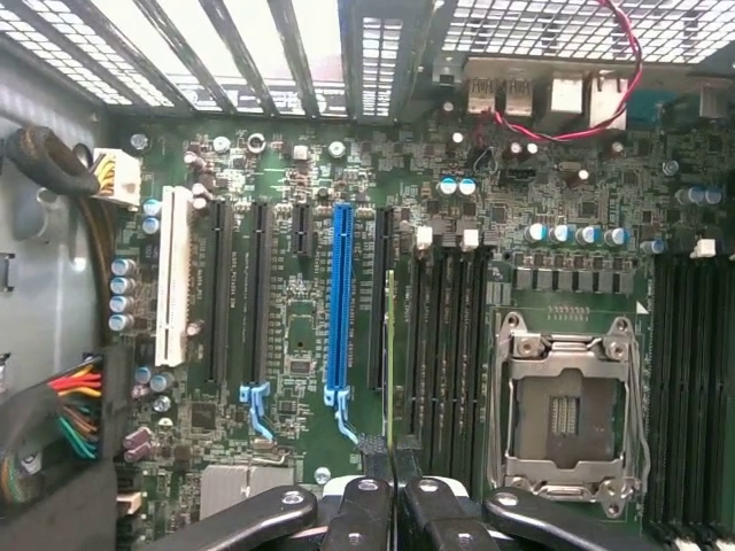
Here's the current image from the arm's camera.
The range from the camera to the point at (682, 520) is two hundred twenty-six millimetres.
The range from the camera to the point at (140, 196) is two hundred twenty-seven millimetres.
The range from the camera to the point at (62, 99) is one hundred ninety-three millimetres.
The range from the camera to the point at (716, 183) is two hundred thirty millimetres.
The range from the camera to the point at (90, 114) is two hundred thirteen millimetres.
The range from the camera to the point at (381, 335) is two hundred twenty-one millimetres.
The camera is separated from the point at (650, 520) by two hundred twenty-six millimetres.
